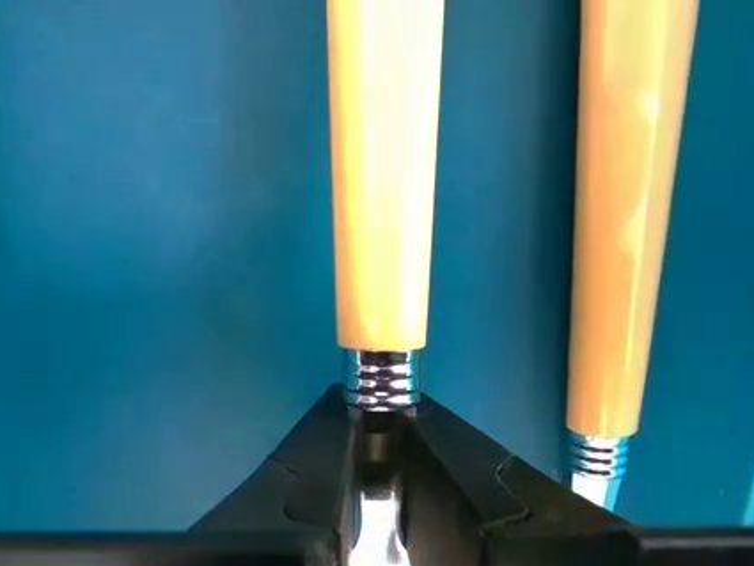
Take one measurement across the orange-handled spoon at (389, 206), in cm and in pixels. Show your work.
Physical size ≈ 1.5 cm
Endpoints: (332, 206), (433, 206)
Size in pixels = 433 - 332 = 101 px
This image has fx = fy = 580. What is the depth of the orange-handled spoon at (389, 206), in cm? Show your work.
Depth = focal length · physical size / size in pixels = 580 · 1.5 / 101 = 8.6 cm
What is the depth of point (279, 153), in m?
0.107
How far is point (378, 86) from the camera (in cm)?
8.1
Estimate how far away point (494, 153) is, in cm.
10.3
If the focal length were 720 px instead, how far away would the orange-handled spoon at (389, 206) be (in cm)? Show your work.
Depth = focal length · physical size / size in pixels = 720 · 1.5 / 101 = 10.7 cm
